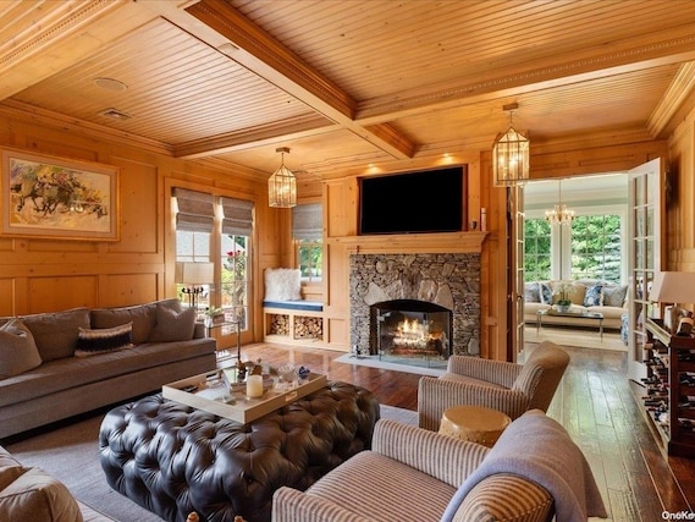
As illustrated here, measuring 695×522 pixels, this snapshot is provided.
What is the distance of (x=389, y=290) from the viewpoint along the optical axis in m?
5.42

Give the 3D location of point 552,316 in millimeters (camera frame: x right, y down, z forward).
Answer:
(3811, 1023, 7289)

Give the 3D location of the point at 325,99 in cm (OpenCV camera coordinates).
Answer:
(-18, -133, 319)

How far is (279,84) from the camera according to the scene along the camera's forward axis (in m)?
2.88

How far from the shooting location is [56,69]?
265 centimetres

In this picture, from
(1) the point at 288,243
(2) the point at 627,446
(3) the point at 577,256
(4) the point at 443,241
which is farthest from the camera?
(3) the point at 577,256

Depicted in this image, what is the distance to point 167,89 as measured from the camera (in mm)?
3312

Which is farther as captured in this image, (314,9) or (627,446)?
(627,446)

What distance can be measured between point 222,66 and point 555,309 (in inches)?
266

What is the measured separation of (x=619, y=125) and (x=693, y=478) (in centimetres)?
344

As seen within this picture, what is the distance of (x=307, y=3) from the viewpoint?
2.19 meters

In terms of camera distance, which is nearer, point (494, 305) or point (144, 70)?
point (144, 70)

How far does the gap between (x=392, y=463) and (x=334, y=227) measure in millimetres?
4470

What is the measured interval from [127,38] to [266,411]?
256 centimetres

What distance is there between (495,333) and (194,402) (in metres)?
3.68

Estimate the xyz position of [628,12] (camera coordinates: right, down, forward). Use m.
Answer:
(1.67, -1.47, 2.34)

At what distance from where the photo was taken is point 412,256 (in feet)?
17.4

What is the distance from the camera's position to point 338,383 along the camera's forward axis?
2870 millimetres

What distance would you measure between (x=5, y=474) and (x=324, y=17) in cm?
254

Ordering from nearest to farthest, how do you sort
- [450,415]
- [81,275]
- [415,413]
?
[450,415] → [415,413] → [81,275]

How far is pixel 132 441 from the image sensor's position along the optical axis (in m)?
2.09

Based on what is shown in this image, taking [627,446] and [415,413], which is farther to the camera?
[415,413]

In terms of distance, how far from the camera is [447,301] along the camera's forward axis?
5.04 meters
